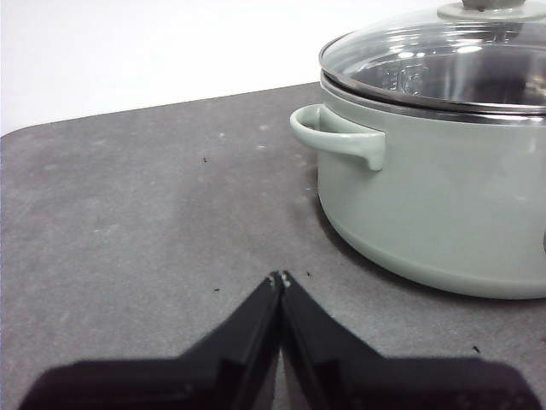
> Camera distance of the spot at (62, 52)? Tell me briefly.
Close to 659 mm.
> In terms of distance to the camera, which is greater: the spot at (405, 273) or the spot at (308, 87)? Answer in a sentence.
The spot at (308, 87) is further.
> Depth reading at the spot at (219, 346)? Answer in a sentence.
It's about 83 mm away.
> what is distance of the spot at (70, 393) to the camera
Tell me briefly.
52 mm, roughly.
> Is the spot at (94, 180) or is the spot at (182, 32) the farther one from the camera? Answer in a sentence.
The spot at (182, 32), it's more distant.
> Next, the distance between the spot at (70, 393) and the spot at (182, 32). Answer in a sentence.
My estimate is 735 mm.
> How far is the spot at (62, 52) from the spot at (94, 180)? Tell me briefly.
Approximately 316 mm.
